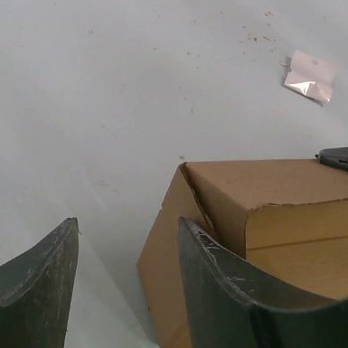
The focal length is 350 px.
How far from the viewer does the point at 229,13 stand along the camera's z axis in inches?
17.97

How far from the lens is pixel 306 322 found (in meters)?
0.046

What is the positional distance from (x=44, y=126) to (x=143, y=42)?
0.158 meters

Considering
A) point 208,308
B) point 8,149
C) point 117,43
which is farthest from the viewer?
point 117,43

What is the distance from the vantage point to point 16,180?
0.223 meters

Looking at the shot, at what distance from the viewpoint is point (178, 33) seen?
0.392 metres

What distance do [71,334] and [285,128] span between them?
0.876 feet

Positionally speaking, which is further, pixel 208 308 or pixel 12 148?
pixel 12 148

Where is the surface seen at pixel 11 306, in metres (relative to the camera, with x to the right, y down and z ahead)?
(-0.030, 0.025, 0.062)

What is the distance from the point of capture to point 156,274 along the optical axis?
0.628 feet

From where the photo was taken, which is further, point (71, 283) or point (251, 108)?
point (251, 108)

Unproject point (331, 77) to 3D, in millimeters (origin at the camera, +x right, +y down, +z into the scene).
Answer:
(178, -110, 423)

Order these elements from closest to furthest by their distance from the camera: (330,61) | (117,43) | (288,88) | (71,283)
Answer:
(71,283), (117,43), (288,88), (330,61)

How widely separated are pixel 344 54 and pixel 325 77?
0.337ft

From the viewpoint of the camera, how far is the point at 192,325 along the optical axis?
0.114 m

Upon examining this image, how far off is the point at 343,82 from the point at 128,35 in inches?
10.50

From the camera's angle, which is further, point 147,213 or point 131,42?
point 131,42

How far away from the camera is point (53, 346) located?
0.313 ft

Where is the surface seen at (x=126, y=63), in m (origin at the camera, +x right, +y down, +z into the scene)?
(-0.046, -0.104, 0.331)

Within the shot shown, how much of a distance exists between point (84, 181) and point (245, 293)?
18.4 centimetres

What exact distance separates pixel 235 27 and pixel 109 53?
0.184m

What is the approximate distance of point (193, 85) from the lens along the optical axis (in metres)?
0.346

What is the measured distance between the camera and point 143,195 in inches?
9.86
